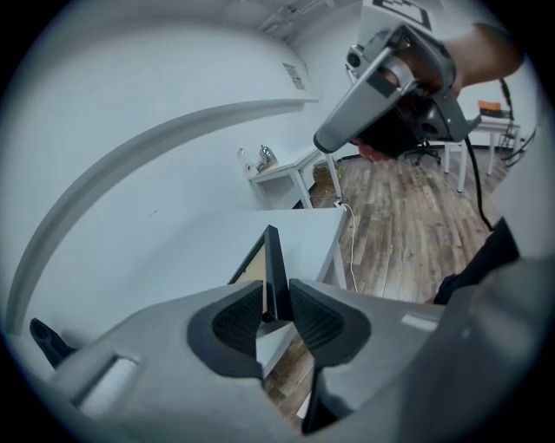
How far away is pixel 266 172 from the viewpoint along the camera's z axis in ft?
3.60

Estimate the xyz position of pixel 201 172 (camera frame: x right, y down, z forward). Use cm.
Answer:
(-63.0, -40.5, 94.9)

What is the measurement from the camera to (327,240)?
22.1cm

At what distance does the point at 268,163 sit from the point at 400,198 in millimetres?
1474

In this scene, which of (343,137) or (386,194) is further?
(386,194)

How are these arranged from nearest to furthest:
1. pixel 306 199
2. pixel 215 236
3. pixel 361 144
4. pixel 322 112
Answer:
1. pixel 361 144
2. pixel 215 236
3. pixel 306 199
4. pixel 322 112

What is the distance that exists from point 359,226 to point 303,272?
46.03 inches

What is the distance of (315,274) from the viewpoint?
0.18 meters

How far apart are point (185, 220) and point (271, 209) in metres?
0.89

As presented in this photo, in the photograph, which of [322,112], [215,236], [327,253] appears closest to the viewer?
[327,253]

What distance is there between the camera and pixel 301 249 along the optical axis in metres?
0.23

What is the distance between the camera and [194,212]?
941 mm

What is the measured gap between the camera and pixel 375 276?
71.1 centimetres

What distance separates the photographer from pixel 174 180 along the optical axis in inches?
31.96

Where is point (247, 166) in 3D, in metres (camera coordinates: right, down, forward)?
(-0.300, -0.548, 1.211)

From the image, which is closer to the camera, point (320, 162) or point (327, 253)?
point (327, 253)

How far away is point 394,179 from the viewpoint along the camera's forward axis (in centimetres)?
136.5

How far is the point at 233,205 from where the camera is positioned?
1173 mm

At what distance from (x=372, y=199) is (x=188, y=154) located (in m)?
1.87

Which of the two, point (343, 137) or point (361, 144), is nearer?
point (343, 137)

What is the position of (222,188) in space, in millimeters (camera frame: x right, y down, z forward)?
(-487, -292, 1094)

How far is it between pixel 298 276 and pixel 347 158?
329.7 cm
